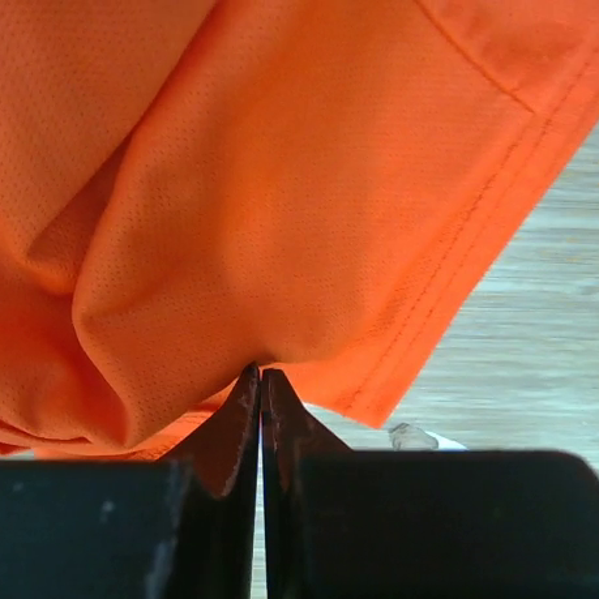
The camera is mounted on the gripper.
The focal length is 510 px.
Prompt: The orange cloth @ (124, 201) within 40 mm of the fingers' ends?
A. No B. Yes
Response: A. No

